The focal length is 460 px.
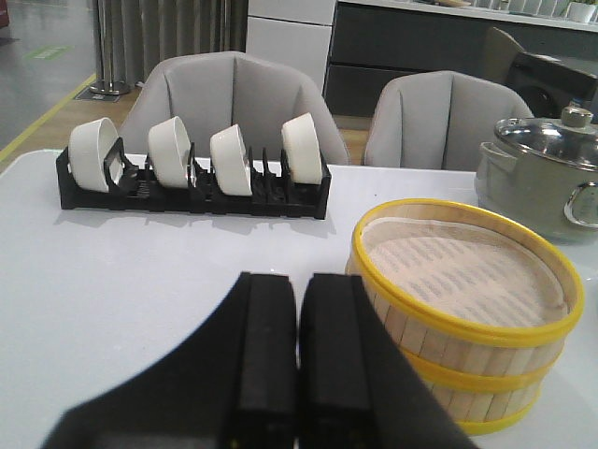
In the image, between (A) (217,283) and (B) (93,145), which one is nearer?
(A) (217,283)

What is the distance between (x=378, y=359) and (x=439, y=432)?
18 millimetres

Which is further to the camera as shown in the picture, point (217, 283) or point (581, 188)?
point (581, 188)

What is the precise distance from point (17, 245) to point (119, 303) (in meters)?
0.186

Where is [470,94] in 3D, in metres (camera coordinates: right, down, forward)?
(0.423, -0.272, 1.142)

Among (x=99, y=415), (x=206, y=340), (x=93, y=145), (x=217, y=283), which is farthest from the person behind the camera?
(x=93, y=145)

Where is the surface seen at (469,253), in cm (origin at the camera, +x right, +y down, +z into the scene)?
(19.2, 5.6, 52.1)

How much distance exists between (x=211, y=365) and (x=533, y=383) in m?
0.423

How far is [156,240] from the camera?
0.644m

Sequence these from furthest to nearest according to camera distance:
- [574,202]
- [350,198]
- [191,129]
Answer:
[191,129], [350,198], [574,202]

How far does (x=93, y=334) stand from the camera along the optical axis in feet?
1.570

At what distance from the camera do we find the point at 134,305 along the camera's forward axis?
523 mm

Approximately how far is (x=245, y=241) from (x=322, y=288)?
570mm

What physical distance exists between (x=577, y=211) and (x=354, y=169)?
402 millimetres

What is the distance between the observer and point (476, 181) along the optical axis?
2.764 ft

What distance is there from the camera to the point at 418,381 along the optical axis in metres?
0.078

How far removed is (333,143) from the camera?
3.228 ft

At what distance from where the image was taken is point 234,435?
7.3cm

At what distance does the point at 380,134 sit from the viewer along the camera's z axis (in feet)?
3.444

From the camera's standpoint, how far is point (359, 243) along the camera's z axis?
436 mm

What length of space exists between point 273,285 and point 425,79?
3.698ft

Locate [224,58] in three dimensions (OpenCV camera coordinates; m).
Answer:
(-0.169, -0.326, 1.031)

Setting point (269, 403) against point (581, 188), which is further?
point (581, 188)
